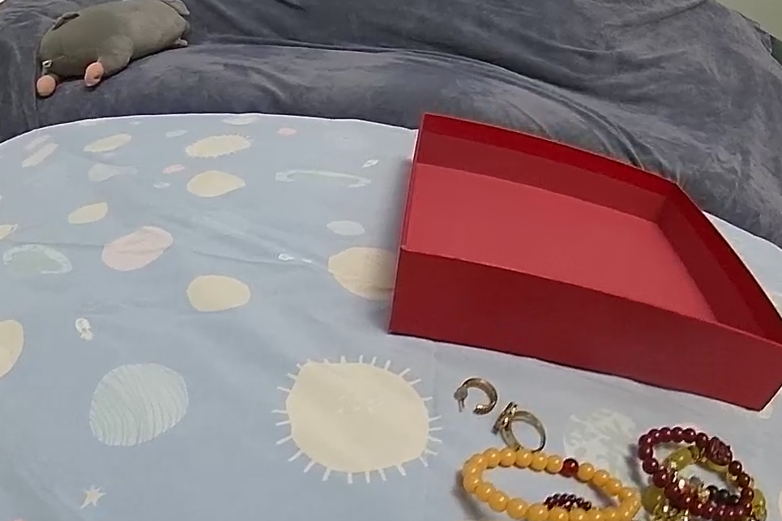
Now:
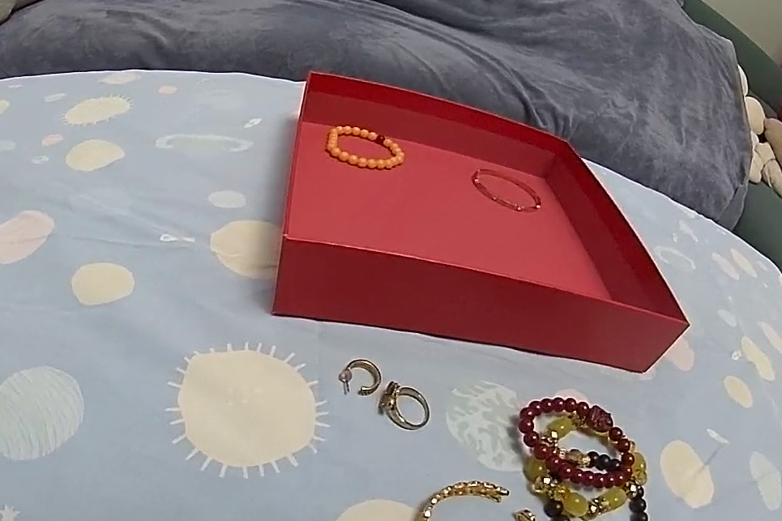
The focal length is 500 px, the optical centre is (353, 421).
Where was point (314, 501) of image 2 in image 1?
[421, 513]
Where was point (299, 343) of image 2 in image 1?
[415, 361]
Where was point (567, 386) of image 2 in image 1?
[686, 418]
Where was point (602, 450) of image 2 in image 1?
[721, 485]
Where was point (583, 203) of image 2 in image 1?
[695, 244]
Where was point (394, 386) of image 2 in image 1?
[511, 407]
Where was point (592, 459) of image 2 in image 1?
[711, 492]
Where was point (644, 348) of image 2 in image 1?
[761, 385]
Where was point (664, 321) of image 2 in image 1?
[779, 350]
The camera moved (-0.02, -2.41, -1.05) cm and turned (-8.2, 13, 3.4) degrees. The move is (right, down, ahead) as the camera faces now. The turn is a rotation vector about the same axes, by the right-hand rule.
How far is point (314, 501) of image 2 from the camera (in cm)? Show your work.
Match in image 1: (421, 513)
Lens distortion: small
Without the rotation = (421, 513) rotated by (8.2, -13, -3.4) degrees = (310, 439)
Shift in y = 439 - 501 = -62 px
Pixels from centre = 439 - 421 = 18 px
Depth = (focal length × move down - pixels from centre × move ahead) / shift = (500 × (-2.41) - 18 × (-1.05)) / (-62) = (-1205 - (-18.9)) / (-62) = -1186.1 / (-62) = 19.1 cm
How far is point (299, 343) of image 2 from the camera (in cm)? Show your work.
Match in image 1: (415, 361)
Lens distortion: small
Without the rotation = (415, 361) rotated by (8.2, -13, -3.4) degrees = (295, 286)
Shift in y = 286 - 343 = -57 px
Pixels from centre = 286 - 421 = -135 px
Depth = (focal length × move down - pixels from centre × move ahead) / shift = (500 × (-2.41) - (-135) × (-1.05)) / (-57) = (-1205 - 141.75) / (-57) = -1346.75 / (-57) = 23.6 cm
